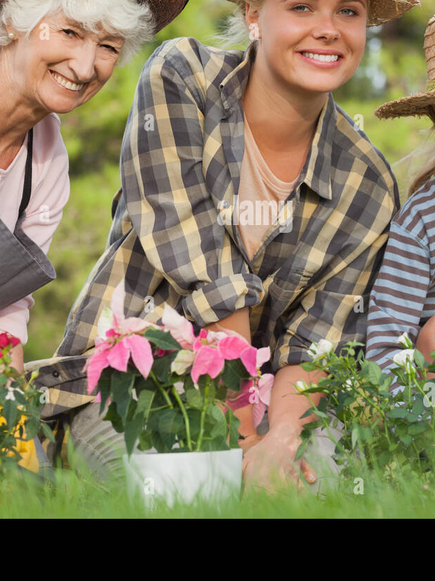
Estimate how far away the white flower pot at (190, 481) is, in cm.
199.1
